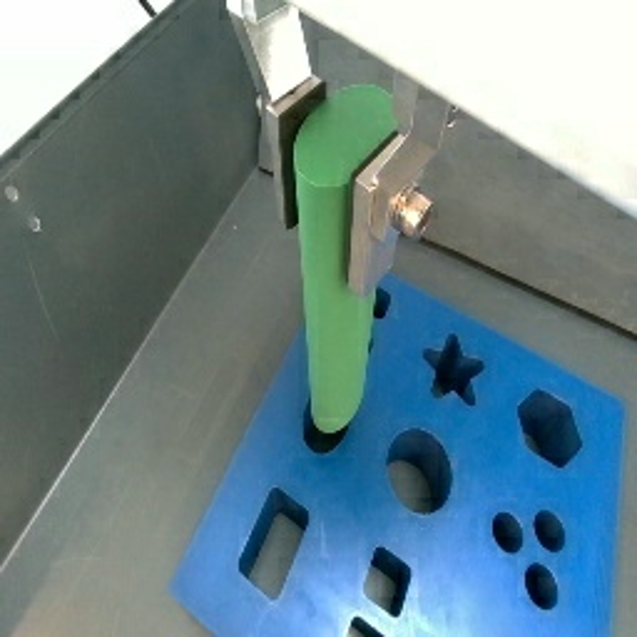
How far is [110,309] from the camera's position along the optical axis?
323 mm

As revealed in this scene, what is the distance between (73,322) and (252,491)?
0.172 m

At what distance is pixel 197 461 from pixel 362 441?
0.443 feet

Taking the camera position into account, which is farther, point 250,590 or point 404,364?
point 404,364

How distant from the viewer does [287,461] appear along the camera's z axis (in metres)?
0.260

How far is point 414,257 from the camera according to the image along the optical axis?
0.402 m

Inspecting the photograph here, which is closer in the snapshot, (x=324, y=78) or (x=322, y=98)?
(x=322, y=98)

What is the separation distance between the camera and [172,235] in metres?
0.370

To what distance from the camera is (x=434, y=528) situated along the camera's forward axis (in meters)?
0.243

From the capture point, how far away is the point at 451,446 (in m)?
0.265

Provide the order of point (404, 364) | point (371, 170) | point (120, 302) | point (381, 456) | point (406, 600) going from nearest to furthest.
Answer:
point (371, 170), point (406, 600), point (381, 456), point (404, 364), point (120, 302)

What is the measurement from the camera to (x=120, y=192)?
0.314 metres

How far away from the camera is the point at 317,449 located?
30.8 centimetres

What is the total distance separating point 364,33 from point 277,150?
2.12 inches

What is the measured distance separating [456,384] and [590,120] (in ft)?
0.898

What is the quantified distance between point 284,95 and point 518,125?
8.0 centimetres

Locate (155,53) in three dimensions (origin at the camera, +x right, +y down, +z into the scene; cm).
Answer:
(-12.9, -16.5, 32.0)

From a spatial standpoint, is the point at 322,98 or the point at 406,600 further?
the point at 406,600

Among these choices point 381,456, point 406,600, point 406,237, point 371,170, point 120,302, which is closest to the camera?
point 371,170

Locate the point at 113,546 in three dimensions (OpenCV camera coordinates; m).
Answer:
(-0.146, 0.126, 0.283)

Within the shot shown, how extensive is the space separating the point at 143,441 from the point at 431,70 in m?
0.311

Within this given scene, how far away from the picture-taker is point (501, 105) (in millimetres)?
69

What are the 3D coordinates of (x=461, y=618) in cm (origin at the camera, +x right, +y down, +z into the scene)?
(8.6, 13.0, 22.1)
